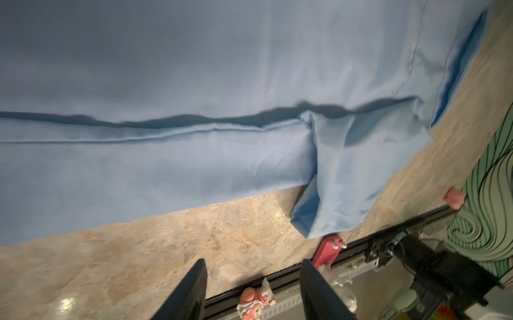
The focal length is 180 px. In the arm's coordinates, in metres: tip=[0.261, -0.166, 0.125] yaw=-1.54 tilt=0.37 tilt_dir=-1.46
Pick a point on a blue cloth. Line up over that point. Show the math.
Blue cloth: at (170, 106)
Where the gripper would land: (212, 170)
Gap right in the picture ≈ -0.030 m
Gap up in the picture ≈ 0.063 m
Picture right, in the arm's axes = (cos(yaw), sin(yaw)) = (cos(-1.54), sin(-1.54)) = (0.031, -1.000)
Picture up, in the arm's axes = (-sin(yaw), cos(yaw)) = (1.000, 0.031)
Move = gap right × picture right + gap up × picture up = -0.030 × (0.031, -1.000) + 0.063 × (1.000, 0.031) = (0.062, 0.032) m
Goal = tip + move = (0.261, -0.166) + (0.062, 0.032) = (0.323, -0.134) m
Distance to move = √(0.062² + 0.032²) = 0.070 m
Lined up before moving (within 0.02 m)? 0.070 ≥ 0.02, so no
